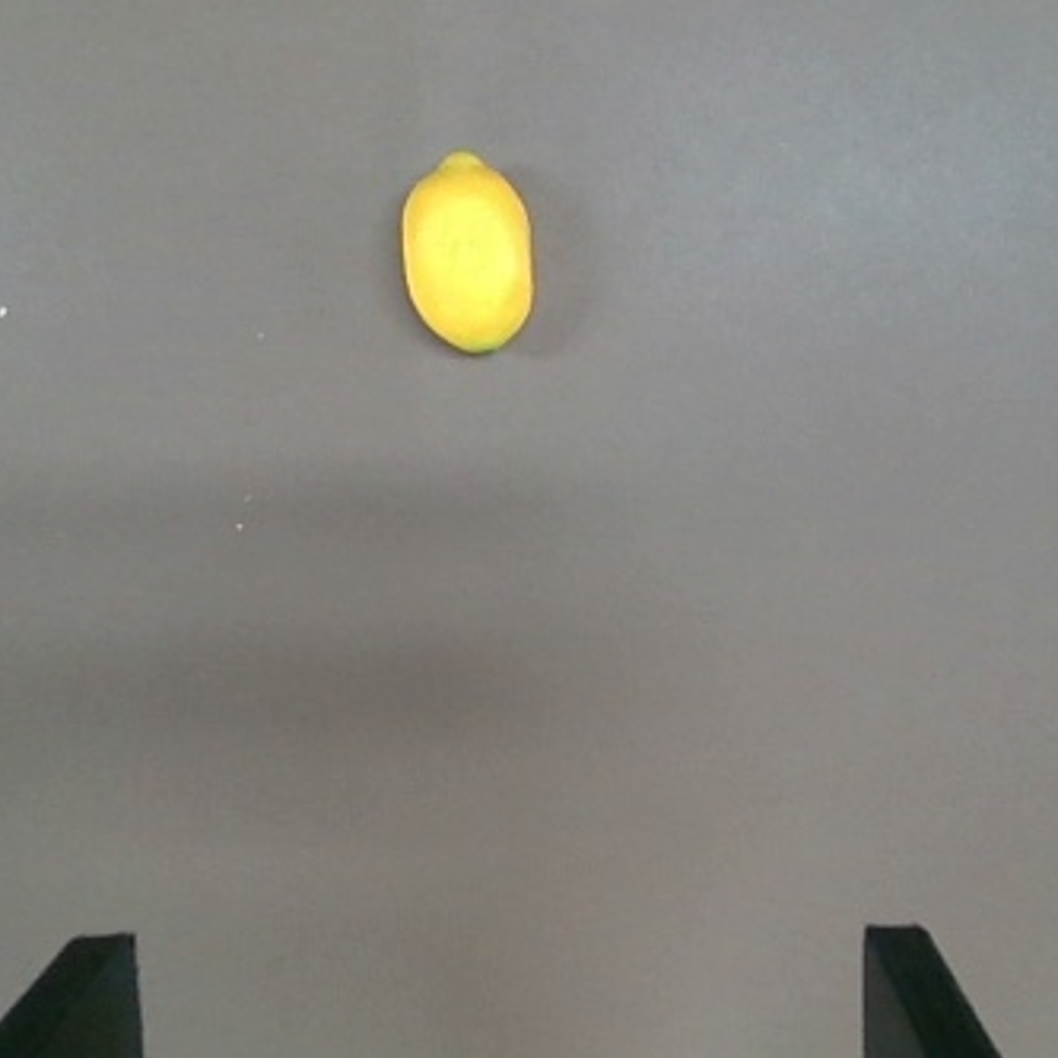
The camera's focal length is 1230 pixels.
Width of the lemon please. Report lengths in cm. Round it. Reply in plain English. The true width of the lemon is 6 cm.
What is the maximum extent of the lemon? Report lengths in cm. Round it. Reply in plain English. Measured end to end, the lemon is approximately 9 cm.
the depth at the lemon? Report lengths in cm. Round it. Reply in plain English. The lemon lies at roughly 56 cm from the camera.
